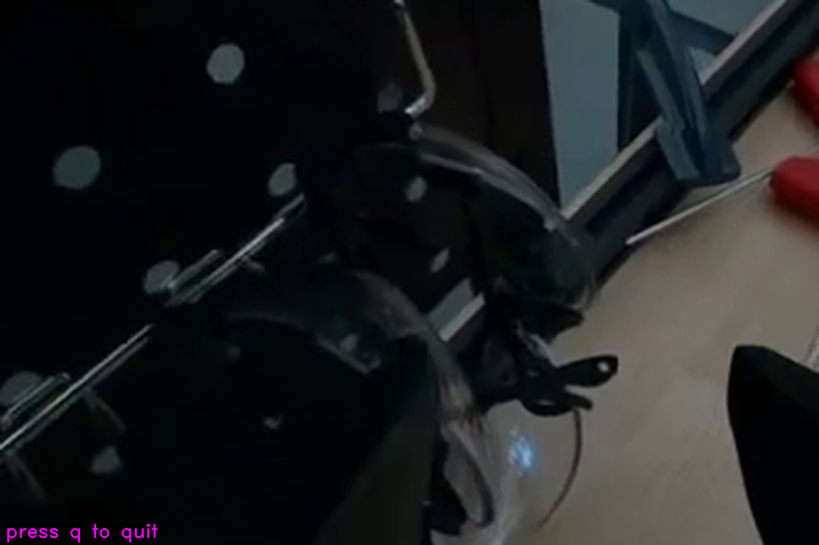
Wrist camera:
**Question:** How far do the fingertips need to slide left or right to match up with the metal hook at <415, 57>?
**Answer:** Left by 3.1cm

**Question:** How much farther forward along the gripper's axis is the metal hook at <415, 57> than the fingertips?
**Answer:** 8.9cm

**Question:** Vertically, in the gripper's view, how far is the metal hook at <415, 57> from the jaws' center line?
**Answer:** Up by 3.3cm

